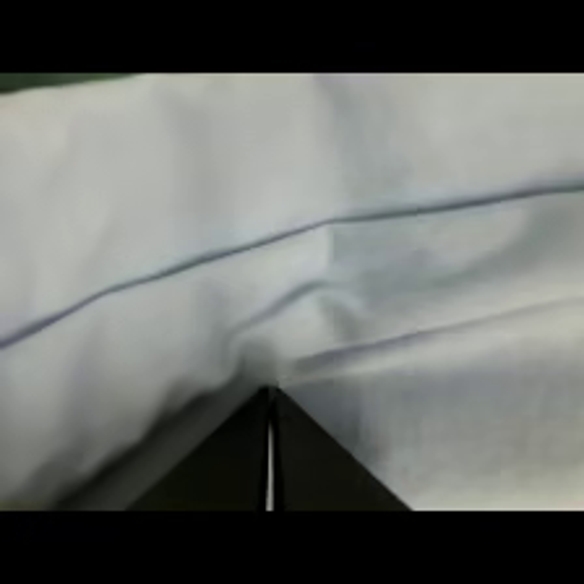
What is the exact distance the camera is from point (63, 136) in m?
0.13
